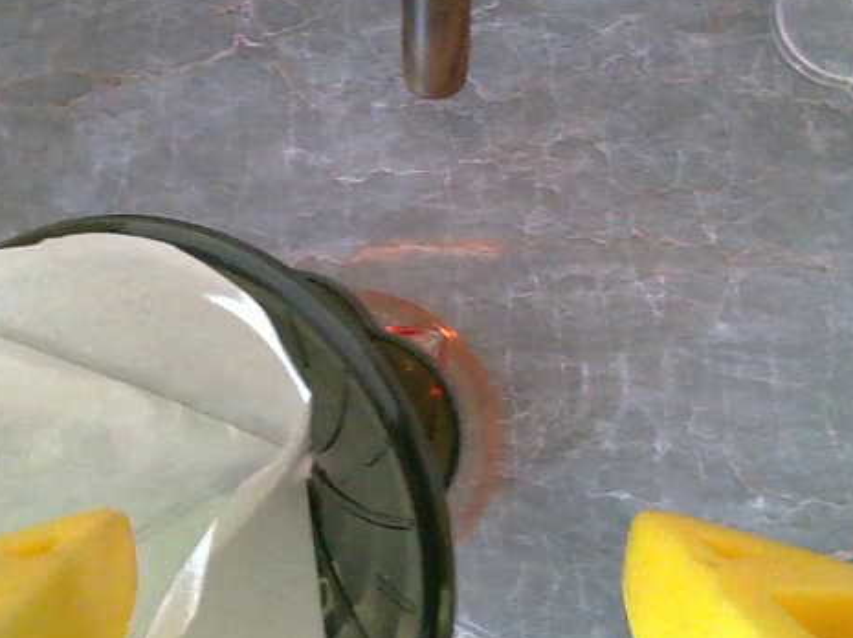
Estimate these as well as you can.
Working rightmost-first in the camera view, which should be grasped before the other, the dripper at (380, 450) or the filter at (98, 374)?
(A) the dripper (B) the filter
A

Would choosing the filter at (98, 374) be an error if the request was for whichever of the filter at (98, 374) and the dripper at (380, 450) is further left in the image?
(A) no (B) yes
A

